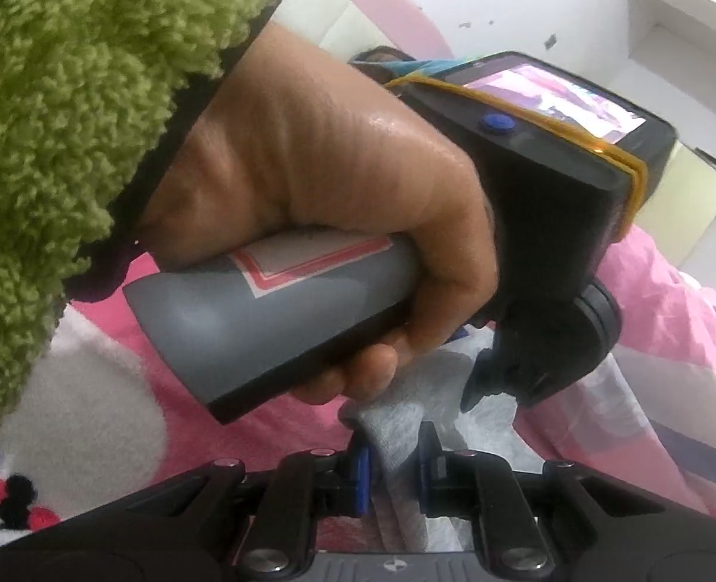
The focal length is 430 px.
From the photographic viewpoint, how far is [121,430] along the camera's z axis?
0.466 ft

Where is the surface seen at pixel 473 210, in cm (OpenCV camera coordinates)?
(2.2, -1.6, 8.1)

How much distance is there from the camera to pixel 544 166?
0.086 metres

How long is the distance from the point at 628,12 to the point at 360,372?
2.952m

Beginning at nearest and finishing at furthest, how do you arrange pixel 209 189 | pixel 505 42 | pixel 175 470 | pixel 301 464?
pixel 209 189, pixel 301 464, pixel 175 470, pixel 505 42

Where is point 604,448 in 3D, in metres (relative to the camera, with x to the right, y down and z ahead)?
(0.244, 0.154, 0.368)

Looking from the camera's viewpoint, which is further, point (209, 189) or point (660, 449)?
point (660, 449)

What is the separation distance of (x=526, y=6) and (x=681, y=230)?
4.463ft

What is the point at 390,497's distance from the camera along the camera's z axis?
11.1 centimetres

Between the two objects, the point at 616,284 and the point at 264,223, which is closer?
the point at 264,223

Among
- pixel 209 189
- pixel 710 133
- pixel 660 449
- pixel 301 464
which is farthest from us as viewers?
pixel 710 133

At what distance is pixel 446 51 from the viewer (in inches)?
56.24

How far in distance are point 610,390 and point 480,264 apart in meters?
0.366

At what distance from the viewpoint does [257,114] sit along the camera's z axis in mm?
63

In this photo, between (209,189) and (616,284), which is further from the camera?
(616,284)

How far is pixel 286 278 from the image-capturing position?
0.249 feet

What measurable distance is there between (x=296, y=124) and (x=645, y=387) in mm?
425

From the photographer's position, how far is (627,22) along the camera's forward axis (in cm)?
195.1

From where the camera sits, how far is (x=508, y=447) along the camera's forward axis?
27.9cm

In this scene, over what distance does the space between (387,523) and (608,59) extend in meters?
2.974

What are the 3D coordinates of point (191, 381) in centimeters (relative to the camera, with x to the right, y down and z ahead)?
(-2.9, 1.5, 7.1)

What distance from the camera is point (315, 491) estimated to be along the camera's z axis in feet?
0.276

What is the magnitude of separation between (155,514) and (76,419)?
0.089 metres
